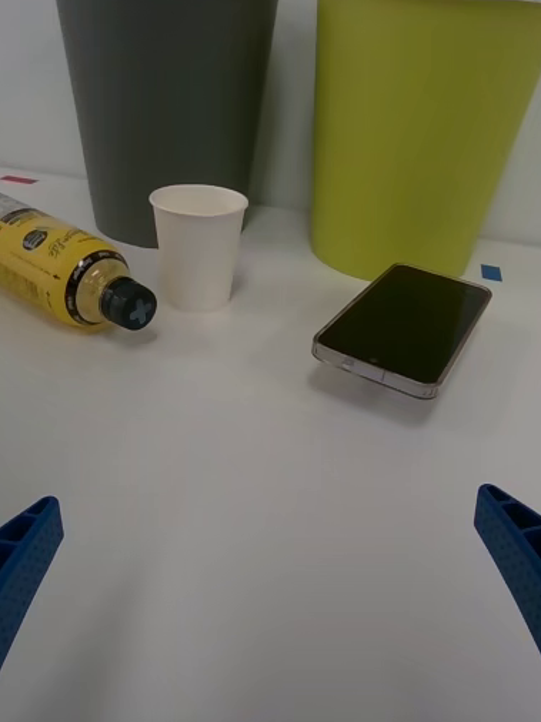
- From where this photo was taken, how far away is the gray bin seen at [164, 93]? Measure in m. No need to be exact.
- It's 0.45 m away.
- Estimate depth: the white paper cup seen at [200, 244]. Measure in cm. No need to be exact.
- The white paper cup seen at [200, 244] sits about 40 cm away.
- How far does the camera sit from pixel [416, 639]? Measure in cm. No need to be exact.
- Roughly 22 cm from the viewpoint.
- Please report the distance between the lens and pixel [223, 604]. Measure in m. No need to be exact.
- The depth is 0.23 m.
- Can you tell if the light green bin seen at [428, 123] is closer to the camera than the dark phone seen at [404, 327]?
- No.
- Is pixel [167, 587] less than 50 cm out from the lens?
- Yes.
